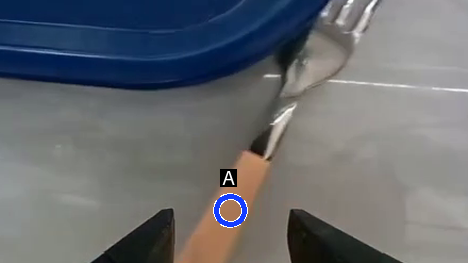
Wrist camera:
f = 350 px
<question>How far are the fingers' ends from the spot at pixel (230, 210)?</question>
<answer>15 mm.</answer>
